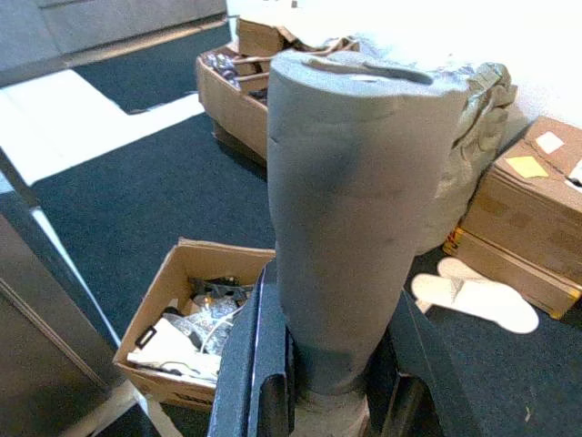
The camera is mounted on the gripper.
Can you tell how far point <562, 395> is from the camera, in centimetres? 77.8cm.
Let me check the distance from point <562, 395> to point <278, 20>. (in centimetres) 119.2cm.
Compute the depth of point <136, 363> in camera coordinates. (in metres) 0.698m.
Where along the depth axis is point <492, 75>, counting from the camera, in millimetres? 870mm.
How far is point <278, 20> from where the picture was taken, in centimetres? 111.9cm.
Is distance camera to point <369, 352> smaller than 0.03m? Nope.
